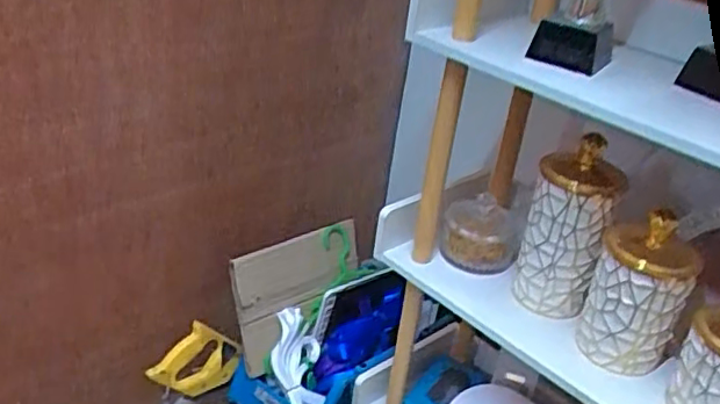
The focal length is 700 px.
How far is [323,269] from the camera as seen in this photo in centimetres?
133.2

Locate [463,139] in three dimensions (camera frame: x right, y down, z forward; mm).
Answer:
(156, -93, 1058)

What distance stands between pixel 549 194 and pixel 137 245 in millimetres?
716

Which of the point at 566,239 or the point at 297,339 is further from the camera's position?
the point at 297,339

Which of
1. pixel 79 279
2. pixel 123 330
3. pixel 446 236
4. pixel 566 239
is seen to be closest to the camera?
pixel 566 239

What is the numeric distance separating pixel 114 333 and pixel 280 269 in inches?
12.39

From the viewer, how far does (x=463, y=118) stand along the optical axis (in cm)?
102.3

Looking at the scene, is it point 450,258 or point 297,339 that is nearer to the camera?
point 450,258

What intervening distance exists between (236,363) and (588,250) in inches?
26.11

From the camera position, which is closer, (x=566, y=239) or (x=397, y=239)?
(x=566, y=239)

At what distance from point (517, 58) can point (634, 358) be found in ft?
1.285

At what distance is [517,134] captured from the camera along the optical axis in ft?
3.554

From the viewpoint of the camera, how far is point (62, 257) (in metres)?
1.061

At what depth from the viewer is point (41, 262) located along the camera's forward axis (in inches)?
40.24

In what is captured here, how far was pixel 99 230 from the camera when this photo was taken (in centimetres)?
110.8

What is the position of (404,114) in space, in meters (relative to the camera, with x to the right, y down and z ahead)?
(0.107, -0.210, 1.684)

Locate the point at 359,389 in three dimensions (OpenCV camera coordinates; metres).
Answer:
(-0.001, 0.309, 1.157)

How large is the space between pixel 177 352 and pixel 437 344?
459 millimetres

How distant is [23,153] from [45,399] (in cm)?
49.7

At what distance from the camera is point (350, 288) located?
1325 mm

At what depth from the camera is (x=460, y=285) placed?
1018 mm

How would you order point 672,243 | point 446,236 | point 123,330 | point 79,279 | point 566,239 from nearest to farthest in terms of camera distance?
point 672,243 < point 566,239 < point 446,236 < point 79,279 < point 123,330

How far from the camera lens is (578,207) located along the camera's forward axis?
0.867 metres
